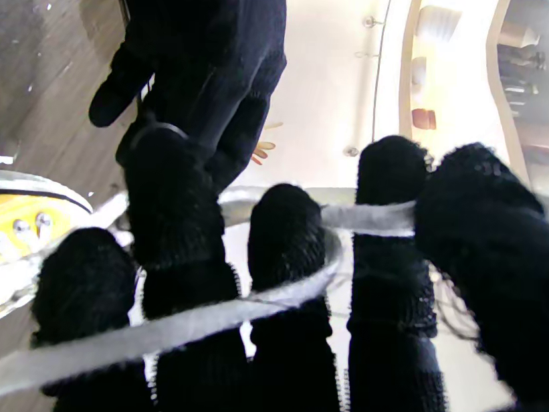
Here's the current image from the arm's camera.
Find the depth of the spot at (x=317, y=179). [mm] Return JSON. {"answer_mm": 627}
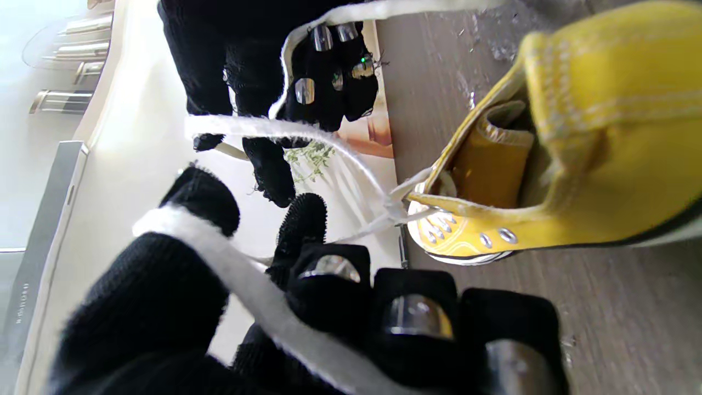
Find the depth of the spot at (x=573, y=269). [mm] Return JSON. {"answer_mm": 141}
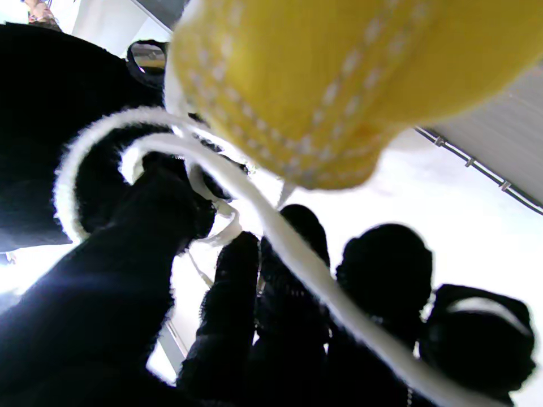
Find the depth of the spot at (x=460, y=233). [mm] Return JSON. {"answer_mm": 378}
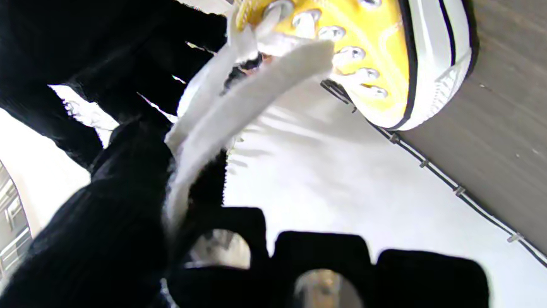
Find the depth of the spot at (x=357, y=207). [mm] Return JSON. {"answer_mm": 459}
